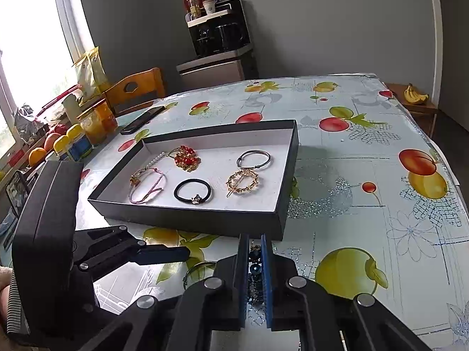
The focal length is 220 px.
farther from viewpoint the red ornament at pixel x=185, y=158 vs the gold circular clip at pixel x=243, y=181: red ornament
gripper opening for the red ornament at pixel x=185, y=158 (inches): 1.6
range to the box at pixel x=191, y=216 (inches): 8.1
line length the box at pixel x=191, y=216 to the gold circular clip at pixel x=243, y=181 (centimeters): 8.9
